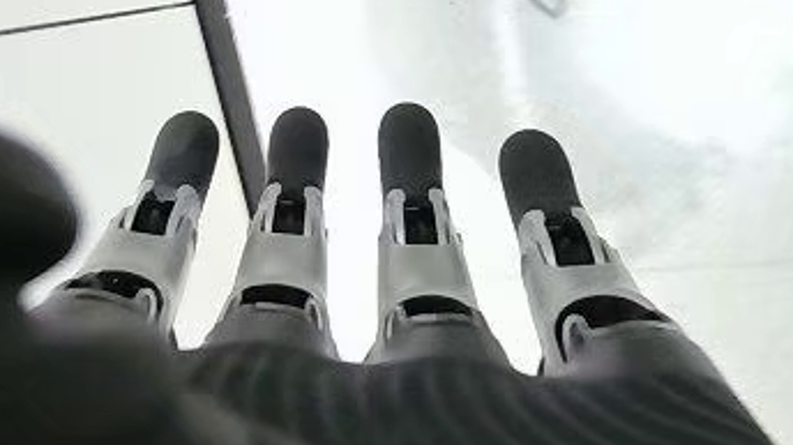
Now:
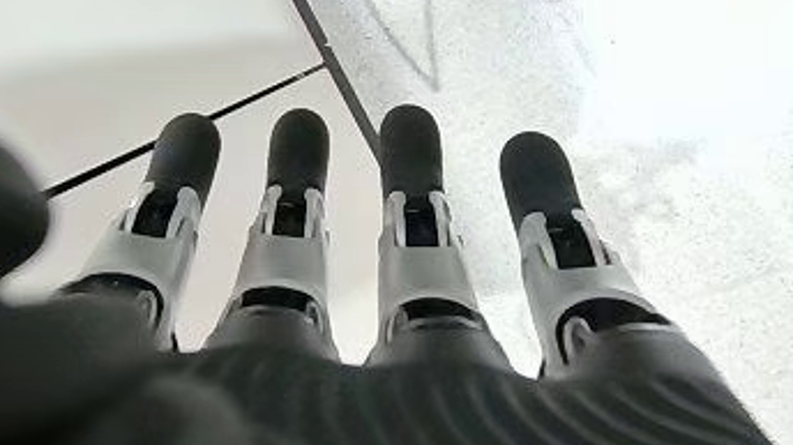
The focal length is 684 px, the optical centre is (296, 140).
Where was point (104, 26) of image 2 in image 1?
out of view
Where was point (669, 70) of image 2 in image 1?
[492, 92]
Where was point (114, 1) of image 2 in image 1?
out of view
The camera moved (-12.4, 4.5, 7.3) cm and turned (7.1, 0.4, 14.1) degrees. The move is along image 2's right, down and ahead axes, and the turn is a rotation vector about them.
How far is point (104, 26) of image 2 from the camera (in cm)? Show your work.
In image 1: out of view, so can't triangulate
Depth: about 30.7 cm
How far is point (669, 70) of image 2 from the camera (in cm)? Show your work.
In image 1: (492, 92)
Lens distortion: small
With the camera's turn undone = (492, 92) rotated by (-7.1, -0.4, -14.1) degrees = (479, 131)
Shift in x = 479 - 669 = -190 px
Pixels from centre = 479 - 296 = 183 px
Depth = (focal length * move right - pixels from centre * move ahead) / shift = (684 * (-12.4) - 183 * 7.3) / (-190) = (-8481.6 - 1335.9) / (-190) = -9817.5 / (-190) = 51.7 cm
